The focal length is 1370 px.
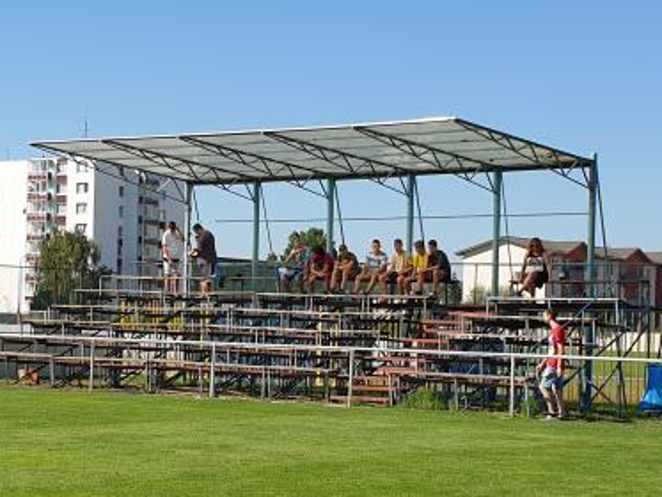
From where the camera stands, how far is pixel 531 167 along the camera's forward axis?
102 ft

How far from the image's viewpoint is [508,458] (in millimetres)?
15880

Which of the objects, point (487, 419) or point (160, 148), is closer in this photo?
point (487, 419)

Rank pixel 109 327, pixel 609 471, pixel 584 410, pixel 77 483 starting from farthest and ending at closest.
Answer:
pixel 109 327, pixel 584 410, pixel 609 471, pixel 77 483

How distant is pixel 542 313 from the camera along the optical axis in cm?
2916

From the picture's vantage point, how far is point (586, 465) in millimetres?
15298

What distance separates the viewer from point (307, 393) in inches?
1180

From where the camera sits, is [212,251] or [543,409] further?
[212,251]

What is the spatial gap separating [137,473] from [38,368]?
60.6 ft

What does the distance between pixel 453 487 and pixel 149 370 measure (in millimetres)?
16995

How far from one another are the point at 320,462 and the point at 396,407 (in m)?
10.6

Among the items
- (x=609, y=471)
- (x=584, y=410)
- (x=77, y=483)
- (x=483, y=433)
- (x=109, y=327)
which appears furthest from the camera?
(x=109, y=327)

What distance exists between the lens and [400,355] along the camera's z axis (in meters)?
26.8

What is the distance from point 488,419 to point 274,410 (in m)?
3.64

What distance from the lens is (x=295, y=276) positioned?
3505 cm

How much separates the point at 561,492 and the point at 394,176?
836 inches

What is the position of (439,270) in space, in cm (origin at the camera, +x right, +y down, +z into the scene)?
(244, 50, 3102)

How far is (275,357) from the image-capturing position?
3120 centimetres

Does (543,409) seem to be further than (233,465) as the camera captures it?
Yes

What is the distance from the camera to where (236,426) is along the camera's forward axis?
1949 cm

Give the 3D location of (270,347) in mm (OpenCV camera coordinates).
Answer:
(-1160, 1895, 26317)

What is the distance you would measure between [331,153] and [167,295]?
17.9 ft

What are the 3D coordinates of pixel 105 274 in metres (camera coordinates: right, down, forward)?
(-5.97, 0.68, 36.12)
